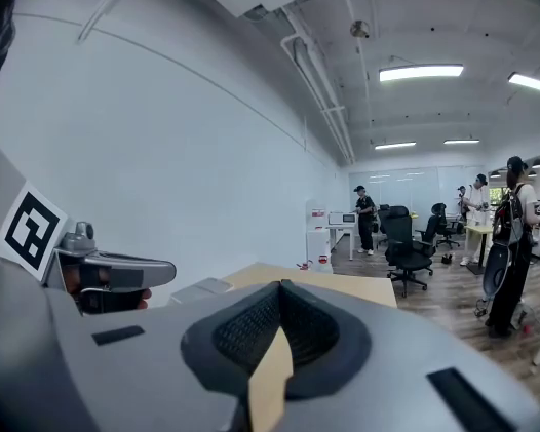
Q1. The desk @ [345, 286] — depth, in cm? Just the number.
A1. 76.9

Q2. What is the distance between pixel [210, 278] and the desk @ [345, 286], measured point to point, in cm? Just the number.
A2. 73.4

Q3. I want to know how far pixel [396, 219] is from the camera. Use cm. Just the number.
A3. 180.2

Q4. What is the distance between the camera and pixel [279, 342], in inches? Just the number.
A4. 17.9

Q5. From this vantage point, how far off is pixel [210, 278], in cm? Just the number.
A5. 80.2

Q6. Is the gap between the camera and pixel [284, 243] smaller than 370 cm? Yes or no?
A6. yes

